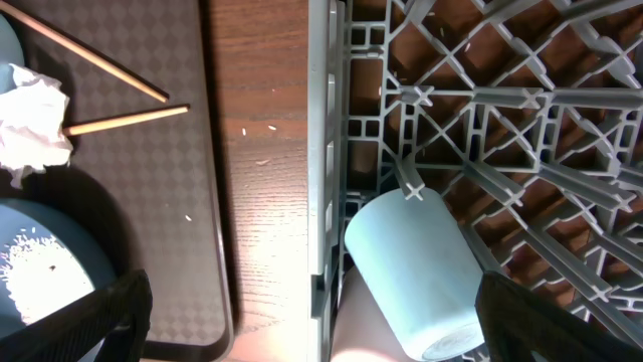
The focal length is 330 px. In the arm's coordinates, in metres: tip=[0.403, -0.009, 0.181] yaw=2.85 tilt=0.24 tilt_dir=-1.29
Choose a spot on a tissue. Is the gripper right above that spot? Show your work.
Tissue: at (36, 147)
Where the gripper would land: (347, 175)
Gap right in the picture ≈ -0.279 m
Gap up in the picture ≈ 0.018 m
Picture right, in the arm's axes = (cos(yaw), sin(yaw)) = (cos(2.85), sin(2.85)) = (-0.958, 0.287)
Picture up, in the arm's axes = (-sin(yaw), cos(yaw)) = (-0.287, -0.958)
Move = gap right × picture right + gap up × picture up = -0.279 × (-0.958, 0.287) + 0.018 × (-0.287, -0.958) = (0.262, -0.097) m
New position = tip + move = (0.403, -0.009) + (0.262, -0.097) = (0.665, -0.106) m
Distance to move = √(0.262² + (-0.097)²) = 0.279 m
Lined up (within 0.02 m)? 0.279 ≥ 0.02, so no
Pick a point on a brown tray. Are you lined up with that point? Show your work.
Brown tray: at (135, 190)
Where the gripper would land: (347, 175)
Gap right in the picture ≈ -0.205 m
Gap up in the picture ≈ -0.026 m
Picture right, in the arm's axes = (cos(yaw), sin(yaw)) = (cos(2.85), sin(2.85)) = (-0.958, 0.287)
Picture up, in the arm's axes = (-sin(yaw), cos(yaw)) = (-0.287, -0.958)
Move = gap right × picture right + gap up × picture up = -0.205 × (-0.958, 0.287) + (-0.026) × (-0.287, -0.958) = (0.204, -0.034) m
New position = tip + move = (0.403, -0.009) + (0.204, -0.034) = (0.607, -0.043) m
Distance to move = √(0.204² + (-0.034)²) = 0.207 m
Lined up (within 0.02 m)? 0.207 ≥ 0.02, so no
